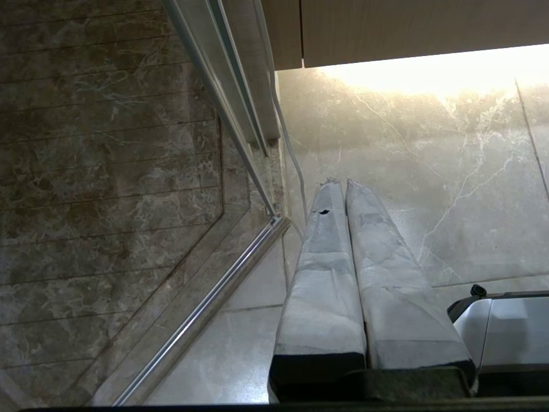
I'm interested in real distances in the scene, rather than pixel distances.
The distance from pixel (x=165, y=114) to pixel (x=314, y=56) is 39 cm.
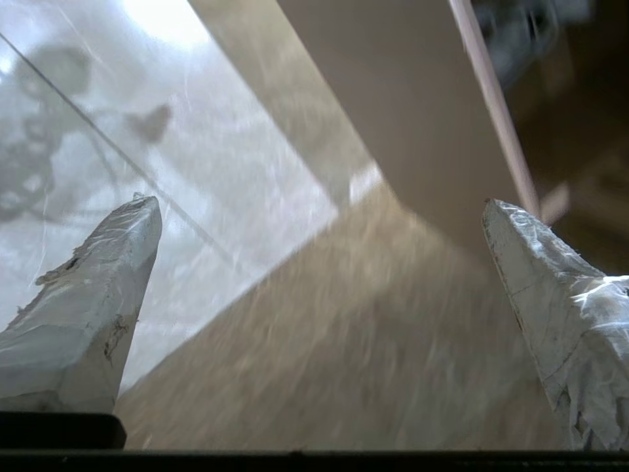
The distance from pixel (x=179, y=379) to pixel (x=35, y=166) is 42 cm.
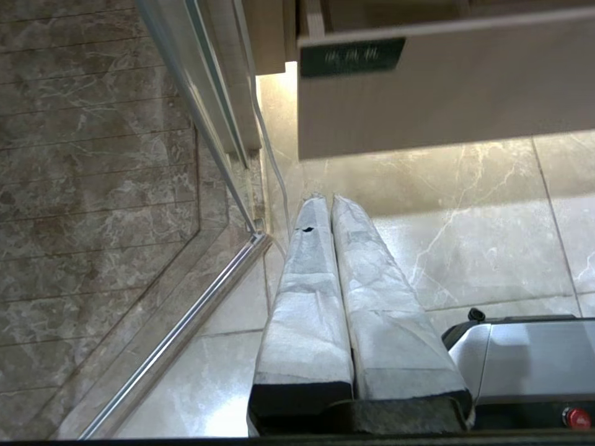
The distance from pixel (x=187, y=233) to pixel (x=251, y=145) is 20 cm.
